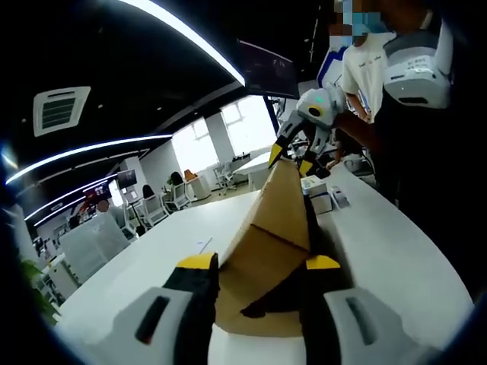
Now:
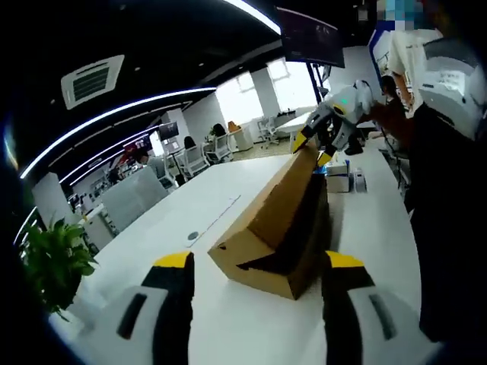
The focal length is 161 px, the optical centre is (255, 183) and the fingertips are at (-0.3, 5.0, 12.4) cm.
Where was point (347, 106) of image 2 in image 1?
[323, 105]
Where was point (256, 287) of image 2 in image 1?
[262, 335]
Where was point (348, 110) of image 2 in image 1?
[325, 108]
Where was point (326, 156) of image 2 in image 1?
[307, 163]
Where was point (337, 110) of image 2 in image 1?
[313, 111]
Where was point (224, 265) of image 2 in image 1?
[222, 318]
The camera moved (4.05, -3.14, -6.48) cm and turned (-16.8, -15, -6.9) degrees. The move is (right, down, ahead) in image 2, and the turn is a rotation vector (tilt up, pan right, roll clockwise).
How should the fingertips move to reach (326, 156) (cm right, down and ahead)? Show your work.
Same point in image 1: (307, 163)
Lens distortion: small
With the camera's turn undone = (307, 163) rotated by (16.8, 15, 6.9) degrees = (373, 116)
Shift in x = 373 − 326 = 47 px
Pixels from centre = 373 − 255 = 118 px
Depth = (focal length × move right − pixels from centre × move ahead) ÷ shift = (161 × 4.05 − 118 × (-6.48)) ÷ 47 = (652.05 − (-764.64)) ÷ 47 = 1416.69 ÷ 47 = 30.1 cm
Right of the camera ≈ 14.6 cm
Down from the camera ≈ -5.6 cm
From the fingertips = (right, down, depth) − fingertips = (14.6, -5.6, 30.1) − (-0.3, 5.0, 12.4) = (14.9, -10.6, 17.7) cm
Would closing now pinch that exact spot? no
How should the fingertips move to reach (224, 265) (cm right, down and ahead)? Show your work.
Same point in image 1: (222, 318)
Lens distortion: too large to triangulate
Estimated depth ≈ 25.0 cm
Right of the camera ≈ -5.4 cm
Down from the camera ≈ 14.2 cm
From the fingertips = (right, down, depth) − fingertips = (-5.4, 14.2, 25.0) − (-0.3, 5.0, 12.4) = (-5.1, 9.2, 12.6) cm
Would closing now pinch that exact spot? no
